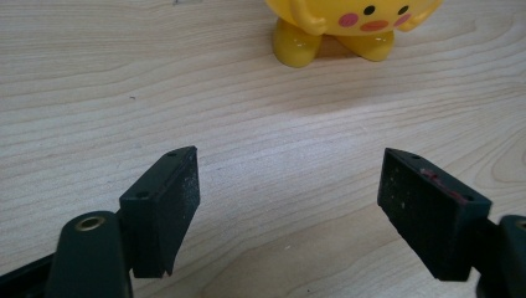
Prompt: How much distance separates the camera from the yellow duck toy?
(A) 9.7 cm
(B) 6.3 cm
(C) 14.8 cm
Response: C

